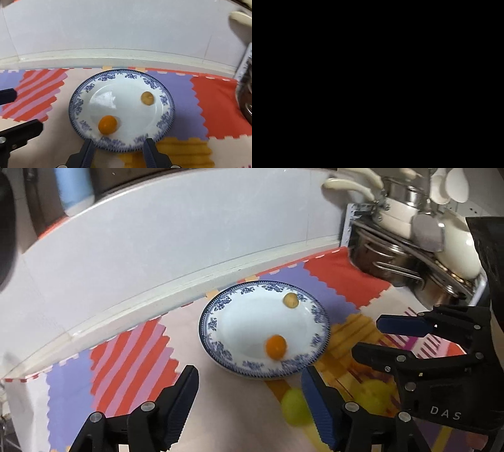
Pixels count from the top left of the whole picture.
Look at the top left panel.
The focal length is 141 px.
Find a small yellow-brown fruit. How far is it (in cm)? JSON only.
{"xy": [147, 97], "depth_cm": 29.1}
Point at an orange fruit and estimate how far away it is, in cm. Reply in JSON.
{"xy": [107, 124], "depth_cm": 24.2}
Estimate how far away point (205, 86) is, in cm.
33.1
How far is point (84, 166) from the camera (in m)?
0.085
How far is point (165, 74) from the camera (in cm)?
34.9
